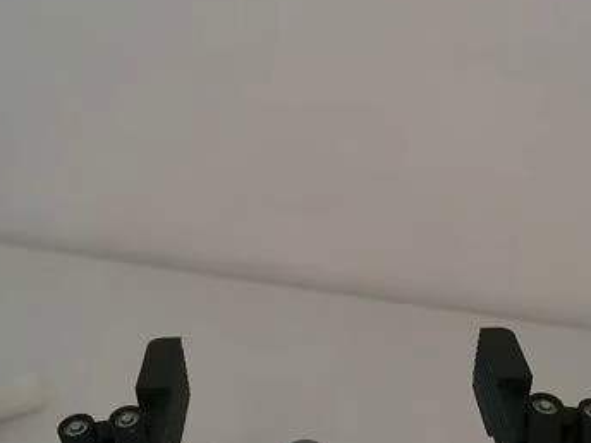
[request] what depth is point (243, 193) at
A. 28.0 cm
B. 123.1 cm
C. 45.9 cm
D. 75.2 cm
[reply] C.
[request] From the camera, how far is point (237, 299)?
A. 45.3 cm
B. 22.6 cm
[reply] A.
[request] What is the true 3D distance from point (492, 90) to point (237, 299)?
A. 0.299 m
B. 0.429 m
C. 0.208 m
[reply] C.
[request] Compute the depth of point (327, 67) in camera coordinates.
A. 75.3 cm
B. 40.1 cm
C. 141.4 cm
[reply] B.
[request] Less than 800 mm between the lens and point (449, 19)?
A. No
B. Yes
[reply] B.
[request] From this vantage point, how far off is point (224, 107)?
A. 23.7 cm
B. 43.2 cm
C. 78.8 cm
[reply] B.
